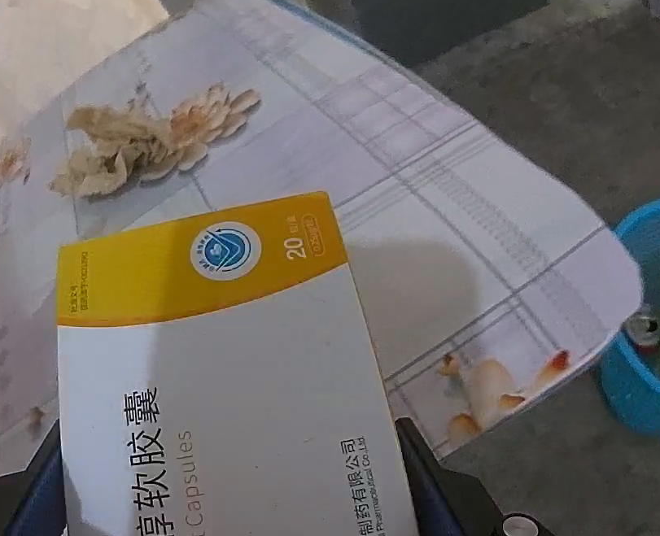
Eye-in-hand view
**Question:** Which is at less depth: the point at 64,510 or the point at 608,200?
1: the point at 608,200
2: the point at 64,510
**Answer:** 2: the point at 64,510

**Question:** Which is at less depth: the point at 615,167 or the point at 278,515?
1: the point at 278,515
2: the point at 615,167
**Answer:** 1: the point at 278,515

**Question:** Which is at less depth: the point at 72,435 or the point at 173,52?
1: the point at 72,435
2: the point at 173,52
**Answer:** 1: the point at 72,435

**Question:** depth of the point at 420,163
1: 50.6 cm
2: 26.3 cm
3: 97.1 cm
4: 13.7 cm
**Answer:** 2: 26.3 cm

